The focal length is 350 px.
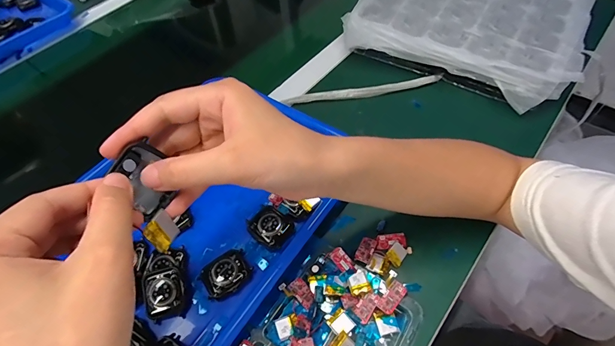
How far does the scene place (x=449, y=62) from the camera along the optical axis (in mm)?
449

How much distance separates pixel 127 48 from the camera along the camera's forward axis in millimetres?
2045

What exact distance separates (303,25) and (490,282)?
0.77 meters

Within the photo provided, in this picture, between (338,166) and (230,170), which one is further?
(338,166)

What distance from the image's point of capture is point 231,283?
1.049 feet

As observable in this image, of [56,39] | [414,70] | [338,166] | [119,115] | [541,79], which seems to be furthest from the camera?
[119,115]

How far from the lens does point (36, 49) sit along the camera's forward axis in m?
0.59

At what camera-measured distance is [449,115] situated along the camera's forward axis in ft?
1.50

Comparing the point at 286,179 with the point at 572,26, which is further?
the point at 572,26

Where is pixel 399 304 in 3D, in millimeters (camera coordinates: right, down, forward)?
(84, 120, 317)

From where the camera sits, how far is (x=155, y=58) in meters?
2.16

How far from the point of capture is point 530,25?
1.478 feet

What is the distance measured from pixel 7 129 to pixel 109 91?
1.30 meters

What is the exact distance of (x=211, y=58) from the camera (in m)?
2.30

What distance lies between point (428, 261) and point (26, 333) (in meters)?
0.32

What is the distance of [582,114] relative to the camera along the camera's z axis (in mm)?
1061

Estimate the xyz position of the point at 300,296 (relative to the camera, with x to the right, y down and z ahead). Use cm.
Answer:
(-0.6, 11.4, 32.3)

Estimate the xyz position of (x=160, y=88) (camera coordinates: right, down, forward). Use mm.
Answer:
(-954, -550, 2255)

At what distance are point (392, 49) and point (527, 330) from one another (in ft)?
1.82

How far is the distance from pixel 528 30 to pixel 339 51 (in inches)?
9.79

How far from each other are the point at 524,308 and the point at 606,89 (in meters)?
0.75

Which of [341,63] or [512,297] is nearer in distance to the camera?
[341,63]

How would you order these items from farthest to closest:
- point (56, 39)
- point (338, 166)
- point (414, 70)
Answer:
point (56, 39), point (414, 70), point (338, 166)
